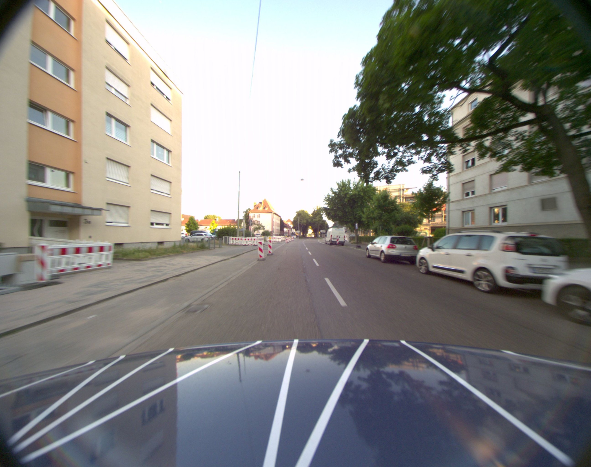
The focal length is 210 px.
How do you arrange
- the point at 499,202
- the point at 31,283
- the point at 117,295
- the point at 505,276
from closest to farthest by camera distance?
the point at 505,276 < the point at 117,295 < the point at 31,283 < the point at 499,202

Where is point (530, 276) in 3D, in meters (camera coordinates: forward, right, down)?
(4.78, 5.37, 0.94)

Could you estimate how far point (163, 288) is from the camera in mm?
6608

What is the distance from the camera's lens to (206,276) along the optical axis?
853cm

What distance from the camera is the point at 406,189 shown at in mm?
61780

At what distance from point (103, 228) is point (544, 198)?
97.2 ft

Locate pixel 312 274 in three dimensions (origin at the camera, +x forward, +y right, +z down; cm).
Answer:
(878, 69, 165)

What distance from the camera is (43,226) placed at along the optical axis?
1019 centimetres

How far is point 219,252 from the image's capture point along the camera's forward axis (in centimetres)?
1786

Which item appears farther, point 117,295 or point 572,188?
point 572,188

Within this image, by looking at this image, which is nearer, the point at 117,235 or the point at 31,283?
the point at 31,283

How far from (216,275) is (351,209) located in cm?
2863

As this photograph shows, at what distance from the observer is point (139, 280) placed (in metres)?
7.29

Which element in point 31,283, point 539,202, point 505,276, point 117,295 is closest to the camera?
point 505,276

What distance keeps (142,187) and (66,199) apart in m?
4.82

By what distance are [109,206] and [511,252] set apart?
18671mm

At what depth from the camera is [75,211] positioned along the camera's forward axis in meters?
9.97

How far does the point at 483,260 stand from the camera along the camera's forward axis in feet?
17.8

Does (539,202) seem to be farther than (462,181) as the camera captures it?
No

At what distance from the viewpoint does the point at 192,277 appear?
27.7ft

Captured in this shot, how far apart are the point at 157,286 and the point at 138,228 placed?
1096 cm

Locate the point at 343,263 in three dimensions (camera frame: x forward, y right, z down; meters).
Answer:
(11.73, 2.62, 1.56)

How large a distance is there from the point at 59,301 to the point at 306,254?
13974mm
